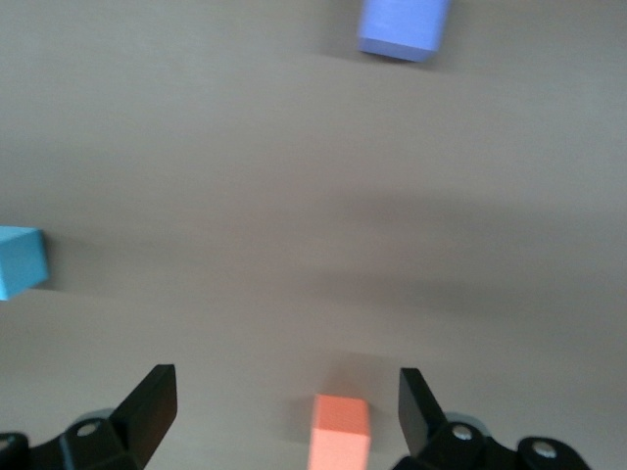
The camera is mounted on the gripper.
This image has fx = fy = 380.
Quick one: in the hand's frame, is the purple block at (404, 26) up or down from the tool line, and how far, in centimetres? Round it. up 21
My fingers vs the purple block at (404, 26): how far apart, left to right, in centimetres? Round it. right 8
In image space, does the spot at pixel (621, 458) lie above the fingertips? no
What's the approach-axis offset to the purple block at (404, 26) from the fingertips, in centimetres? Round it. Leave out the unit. 16
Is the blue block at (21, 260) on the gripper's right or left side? left
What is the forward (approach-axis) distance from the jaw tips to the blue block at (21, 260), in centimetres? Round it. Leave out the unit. 25
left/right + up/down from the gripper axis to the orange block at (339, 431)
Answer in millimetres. right 39, down 185
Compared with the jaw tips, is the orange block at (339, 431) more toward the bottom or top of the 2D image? bottom
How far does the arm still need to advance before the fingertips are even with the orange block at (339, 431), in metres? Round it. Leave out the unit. 0.23
